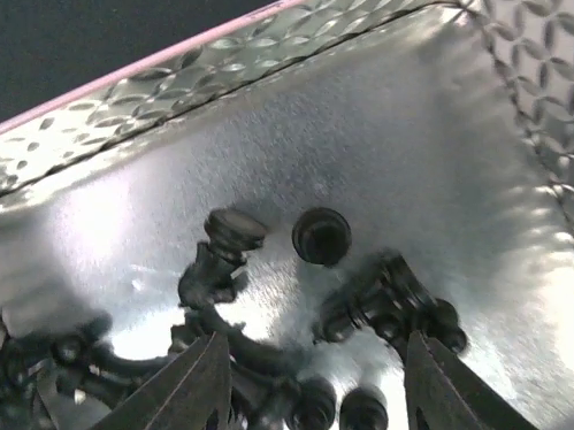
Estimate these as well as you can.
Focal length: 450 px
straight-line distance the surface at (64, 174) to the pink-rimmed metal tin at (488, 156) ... 5 inches
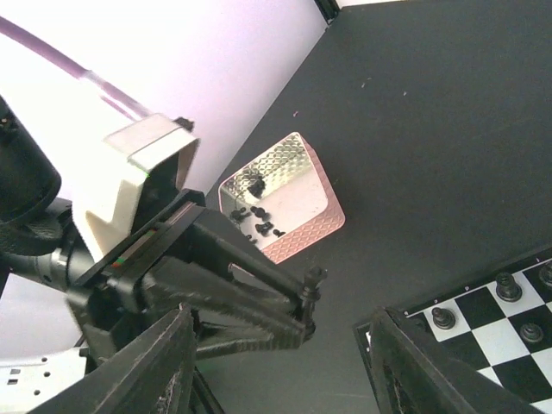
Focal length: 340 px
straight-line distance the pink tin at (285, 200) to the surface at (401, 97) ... 9 inches
